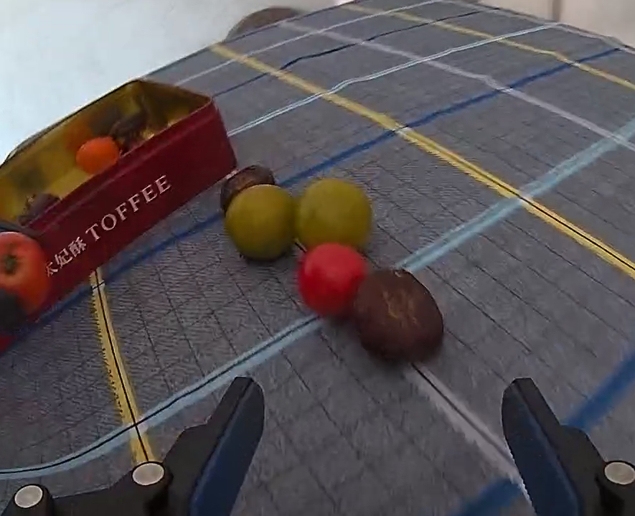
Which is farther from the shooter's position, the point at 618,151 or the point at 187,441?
the point at 618,151

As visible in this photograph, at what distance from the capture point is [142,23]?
4.732ft

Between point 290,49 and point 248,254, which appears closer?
point 248,254

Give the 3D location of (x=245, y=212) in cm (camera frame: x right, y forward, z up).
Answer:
(-3.4, 20.6, 2.1)

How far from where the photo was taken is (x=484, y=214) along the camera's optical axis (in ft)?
0.703

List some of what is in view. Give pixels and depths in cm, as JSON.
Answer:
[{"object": "tin", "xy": [125, 222], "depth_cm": 25.3}, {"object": "brown fruit", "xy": [397, 315], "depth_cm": 15.3}]

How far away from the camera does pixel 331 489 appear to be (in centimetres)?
13.4

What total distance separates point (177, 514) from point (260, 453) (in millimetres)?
87

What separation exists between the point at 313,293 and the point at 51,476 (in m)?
0.148

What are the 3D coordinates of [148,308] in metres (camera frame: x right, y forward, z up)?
(-0.088, 0.217, -0.025)

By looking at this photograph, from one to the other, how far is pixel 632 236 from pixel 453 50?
0.975 feet

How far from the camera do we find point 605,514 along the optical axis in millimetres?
56

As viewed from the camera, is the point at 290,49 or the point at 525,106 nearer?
the point at 525,106

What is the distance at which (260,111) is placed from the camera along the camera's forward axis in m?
0.362

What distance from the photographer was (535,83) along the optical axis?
12.56 inches

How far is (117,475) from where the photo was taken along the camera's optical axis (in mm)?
151

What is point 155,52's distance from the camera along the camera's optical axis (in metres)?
1.537

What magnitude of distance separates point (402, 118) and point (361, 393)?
21.5cm
